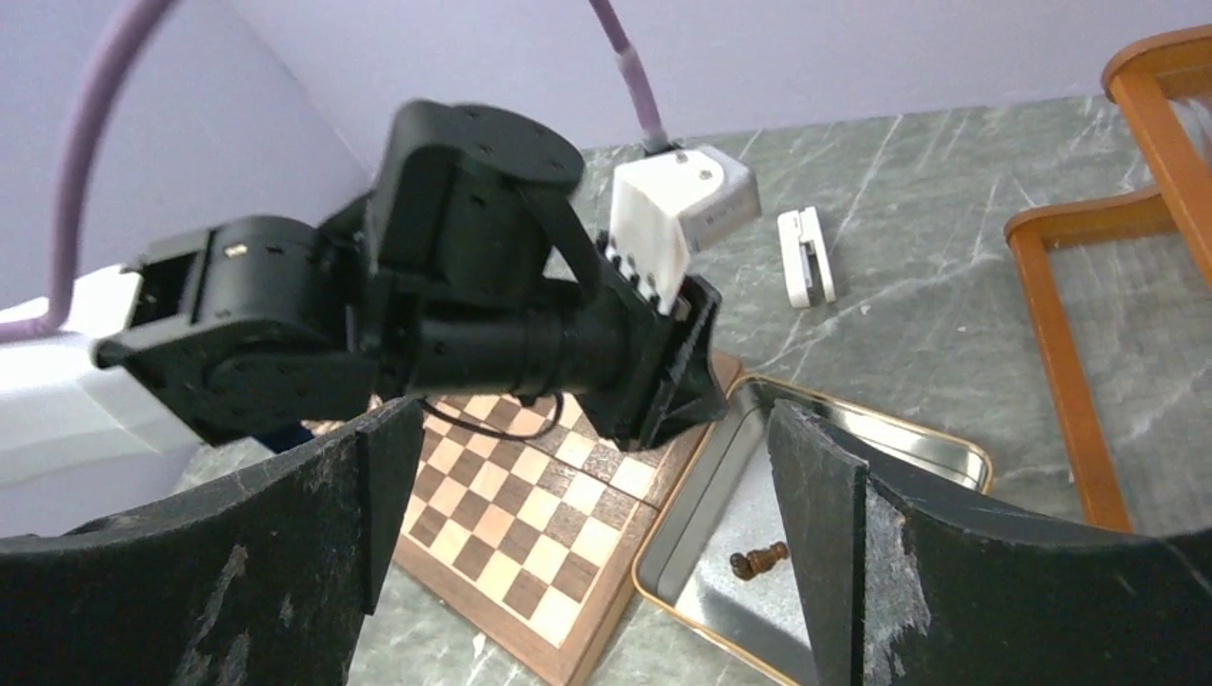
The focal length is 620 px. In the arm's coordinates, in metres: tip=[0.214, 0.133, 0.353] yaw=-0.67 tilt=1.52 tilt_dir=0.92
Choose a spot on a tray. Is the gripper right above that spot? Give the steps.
Tray: pixel (721, 520)
Going straight down, the gripper lands at: (798, 666)
Error right in the picture ≈ -0.041 m
Error up in the picture ≈ 0.104 m
Picture right, in the arm's axes = (cos(yaw), sin(yaw)) = (cos(-0.67), sin(-0.67)) = (0.784, -0.621)
Picture up, in the arm's axes = (-sin(yaw), cos(yaw)) = (0.621, 0.784)
Move = error right × picture right + error up × picture up = -0.041 × (0.784, -0.621) + 0.104 × (0.621, 0.784) = (0.032, 0.107) m
New position = tip + move = (0.214, 0.133) + (0.032, 0.107) = (0.246, 0.240) m
Length of the move = √(0.032² + 0.107²) = 0.112 m
Lined up (within 0.02 m)? 0.112 ≥ 0.02, so no
